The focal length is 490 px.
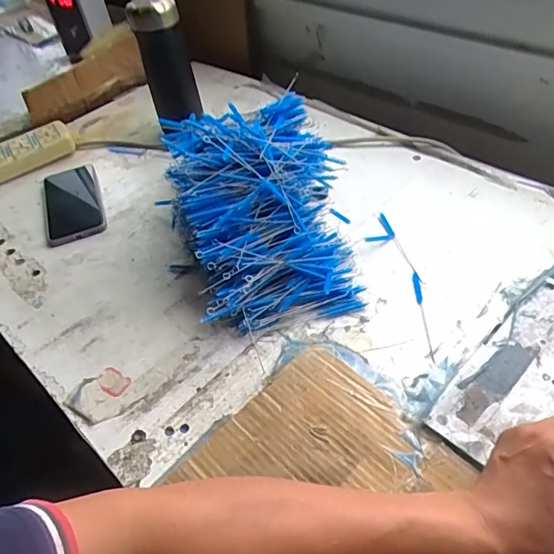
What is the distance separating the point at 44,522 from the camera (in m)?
0.270

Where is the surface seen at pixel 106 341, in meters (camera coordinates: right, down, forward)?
(-0.188, 0.071, 0.548)

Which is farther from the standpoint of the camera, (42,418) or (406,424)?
(42,418)

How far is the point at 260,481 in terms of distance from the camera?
33.5 cm

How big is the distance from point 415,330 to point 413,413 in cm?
9.7

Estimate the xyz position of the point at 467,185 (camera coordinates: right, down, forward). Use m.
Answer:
(0.258, -0.124, 0.664)

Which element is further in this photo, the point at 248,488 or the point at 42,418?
the point at 42,418

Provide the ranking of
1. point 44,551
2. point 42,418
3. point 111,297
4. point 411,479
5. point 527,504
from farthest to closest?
point 42,418
point 111,297
point 411,479
point 527,504
point 44,551

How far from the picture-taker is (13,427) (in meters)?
1.291

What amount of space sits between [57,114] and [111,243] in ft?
1.450

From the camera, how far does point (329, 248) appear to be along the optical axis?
56.5 centimetres

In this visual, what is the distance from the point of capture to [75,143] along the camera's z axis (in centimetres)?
84.5

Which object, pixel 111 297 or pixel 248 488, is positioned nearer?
pixel 248 488

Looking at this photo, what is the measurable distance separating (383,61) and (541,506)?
2.523 ft

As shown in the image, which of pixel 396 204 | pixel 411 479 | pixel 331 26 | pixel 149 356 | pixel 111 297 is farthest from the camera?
pixel 331 26

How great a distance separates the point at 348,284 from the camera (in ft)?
1.804

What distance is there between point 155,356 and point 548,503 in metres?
0.374

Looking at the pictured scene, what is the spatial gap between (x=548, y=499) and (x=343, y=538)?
0.137 m

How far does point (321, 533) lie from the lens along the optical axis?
0.312 meters

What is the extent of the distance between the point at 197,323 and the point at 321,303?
140 mm

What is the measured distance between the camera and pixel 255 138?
539 mm

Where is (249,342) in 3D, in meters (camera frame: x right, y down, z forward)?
(-0.029, 0.070, 0.523)

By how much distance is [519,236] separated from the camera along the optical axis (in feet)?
1.930
